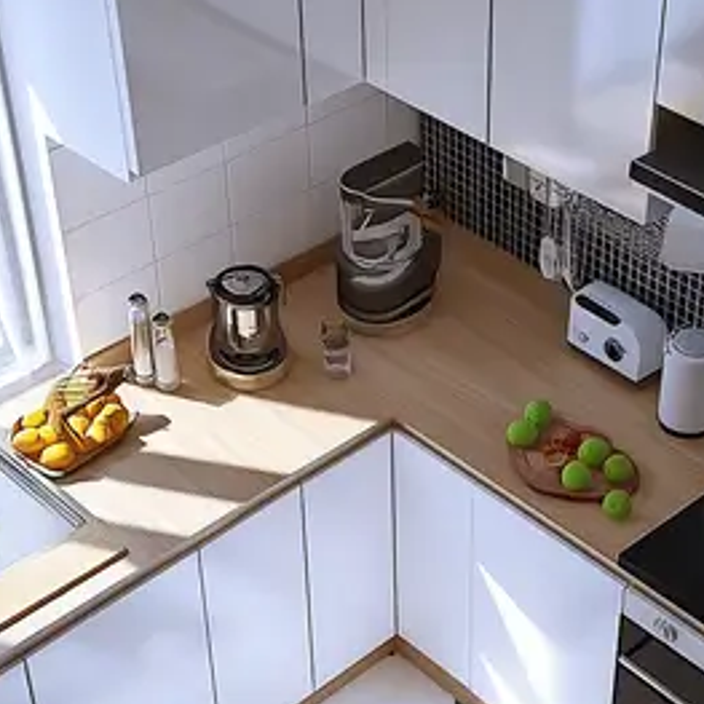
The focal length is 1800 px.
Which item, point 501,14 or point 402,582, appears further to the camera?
point 402,582

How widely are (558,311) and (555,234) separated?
0.62 ft

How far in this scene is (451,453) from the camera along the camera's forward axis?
3.89 metres

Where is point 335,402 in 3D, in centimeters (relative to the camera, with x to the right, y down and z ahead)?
(-4, 11, 403)

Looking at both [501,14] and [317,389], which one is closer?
[501,14]

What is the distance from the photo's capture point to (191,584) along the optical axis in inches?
148

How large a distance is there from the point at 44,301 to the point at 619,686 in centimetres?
153

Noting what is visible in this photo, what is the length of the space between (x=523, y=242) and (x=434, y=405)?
1.89 feet

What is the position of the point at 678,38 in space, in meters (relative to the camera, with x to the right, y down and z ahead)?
(0.54, -0.52, 3.05)

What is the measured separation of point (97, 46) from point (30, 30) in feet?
0.78

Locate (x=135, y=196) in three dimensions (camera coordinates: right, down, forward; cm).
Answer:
(-47, -33, 402)

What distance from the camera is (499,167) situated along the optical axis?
4.32 meters

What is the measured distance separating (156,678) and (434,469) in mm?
752

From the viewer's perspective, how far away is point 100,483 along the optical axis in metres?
3.85

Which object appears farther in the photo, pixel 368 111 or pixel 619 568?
pixel 368 111

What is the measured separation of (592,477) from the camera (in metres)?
3.77

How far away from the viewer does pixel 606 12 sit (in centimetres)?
316

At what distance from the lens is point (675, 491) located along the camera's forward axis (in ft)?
12.4

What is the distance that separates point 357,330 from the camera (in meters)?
4.22

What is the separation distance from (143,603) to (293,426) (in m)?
0.54

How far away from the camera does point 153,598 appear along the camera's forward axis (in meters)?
3.70
